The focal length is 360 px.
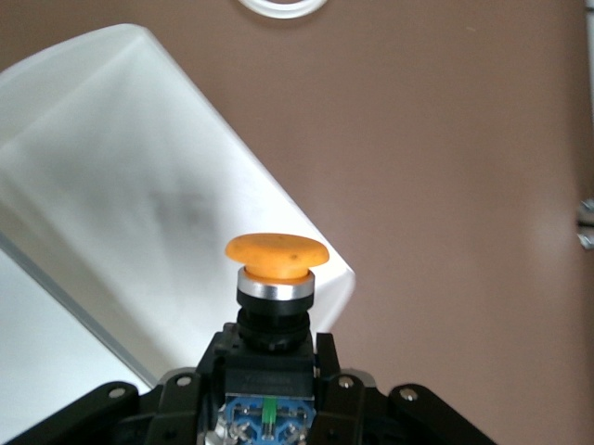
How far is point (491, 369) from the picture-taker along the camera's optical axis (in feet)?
1.891

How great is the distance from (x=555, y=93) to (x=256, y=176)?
524mm

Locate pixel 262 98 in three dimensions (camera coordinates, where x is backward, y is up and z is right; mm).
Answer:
(-490, 171, -51)

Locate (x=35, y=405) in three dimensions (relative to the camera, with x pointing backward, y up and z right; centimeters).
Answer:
(-26.6, -13.6, -19.7)

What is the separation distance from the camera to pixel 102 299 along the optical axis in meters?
0.293

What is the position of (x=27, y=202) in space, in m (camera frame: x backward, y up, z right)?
(-0.273, 0.016, -0.209)

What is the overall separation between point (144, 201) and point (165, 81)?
0.320 ft

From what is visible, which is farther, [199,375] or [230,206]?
[230,206]

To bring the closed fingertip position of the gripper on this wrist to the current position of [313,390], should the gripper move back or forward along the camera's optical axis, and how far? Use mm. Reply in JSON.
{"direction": "back", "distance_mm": 40}

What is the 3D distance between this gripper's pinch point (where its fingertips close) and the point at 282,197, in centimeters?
16.3

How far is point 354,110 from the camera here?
509 mm

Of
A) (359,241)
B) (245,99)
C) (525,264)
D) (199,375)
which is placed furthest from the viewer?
(525,264)

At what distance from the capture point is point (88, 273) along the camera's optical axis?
0.952 ft

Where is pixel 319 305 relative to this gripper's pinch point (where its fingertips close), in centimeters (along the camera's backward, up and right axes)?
(-13.4, -0.8, 2.8)

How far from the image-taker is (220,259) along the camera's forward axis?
12.08 inches

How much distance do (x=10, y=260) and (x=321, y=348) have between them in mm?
242

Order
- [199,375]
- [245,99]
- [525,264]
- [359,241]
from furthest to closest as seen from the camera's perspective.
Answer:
[525,264] → [359,241] → [245,99] → [199,375]

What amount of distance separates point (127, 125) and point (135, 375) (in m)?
0.194

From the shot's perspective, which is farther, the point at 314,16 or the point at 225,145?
the point at 314,16

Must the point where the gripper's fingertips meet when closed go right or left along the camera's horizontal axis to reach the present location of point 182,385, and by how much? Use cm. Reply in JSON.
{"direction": "left", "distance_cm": 2.7}

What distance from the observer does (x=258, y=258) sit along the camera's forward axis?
124 mm

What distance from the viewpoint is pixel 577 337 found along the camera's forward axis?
59.4cm

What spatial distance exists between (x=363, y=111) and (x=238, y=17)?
0.210 metres

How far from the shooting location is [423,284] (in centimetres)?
54.7

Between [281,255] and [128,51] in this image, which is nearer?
[281,255]

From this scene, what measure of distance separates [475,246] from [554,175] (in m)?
0.171

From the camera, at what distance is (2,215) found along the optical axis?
0.269 meters
